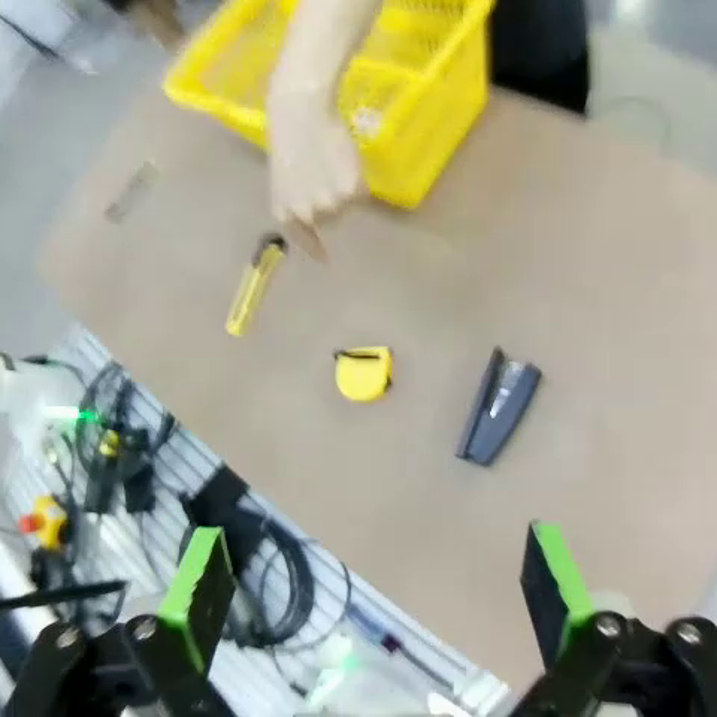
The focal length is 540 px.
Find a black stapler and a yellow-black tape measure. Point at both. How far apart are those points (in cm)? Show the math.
Black stapler: pixel (496, 405), depth: about 52.8 cm
Yellow-black tape measure: pixel (362, 374), depth: about 58.8 cm
Gap in the image plane: about 13.8 cm
Depth gap = 58.8 - 52.8 = 6.0 cm
Distance = sqrt(gap in the image plane^2 + depth gap^2) = sqrt(13.8^2 + 6.0^2) = 15.0 cm
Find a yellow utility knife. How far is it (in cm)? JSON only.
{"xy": [254, 287], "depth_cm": 68.6}
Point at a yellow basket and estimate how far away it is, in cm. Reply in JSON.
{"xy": [372, 66], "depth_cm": 69.9}
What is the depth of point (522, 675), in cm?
48.3
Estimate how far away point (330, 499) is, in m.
0.596
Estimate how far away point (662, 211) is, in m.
0.527
